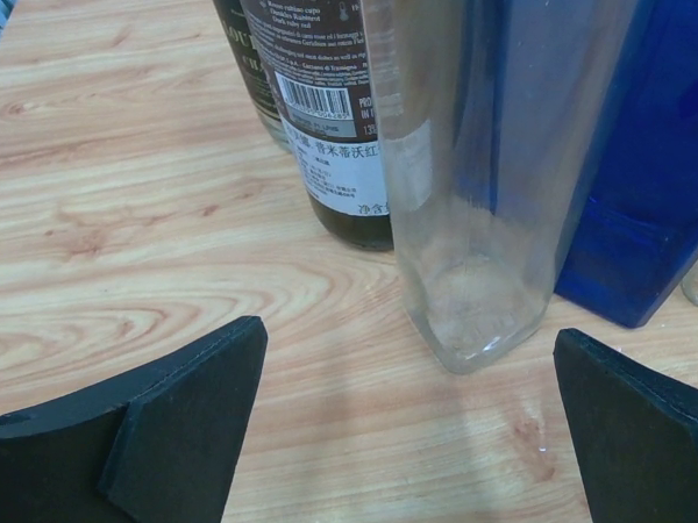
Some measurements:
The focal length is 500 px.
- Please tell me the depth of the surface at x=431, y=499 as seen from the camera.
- about 0.196 m
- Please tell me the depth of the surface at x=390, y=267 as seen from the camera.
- about 0.258 m
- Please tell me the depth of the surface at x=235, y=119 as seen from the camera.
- about 0.338 m
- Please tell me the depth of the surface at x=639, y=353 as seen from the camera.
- about 0.211 m
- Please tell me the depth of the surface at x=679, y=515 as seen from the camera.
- about 0.074 m
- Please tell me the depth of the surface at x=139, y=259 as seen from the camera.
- about 0.286 m
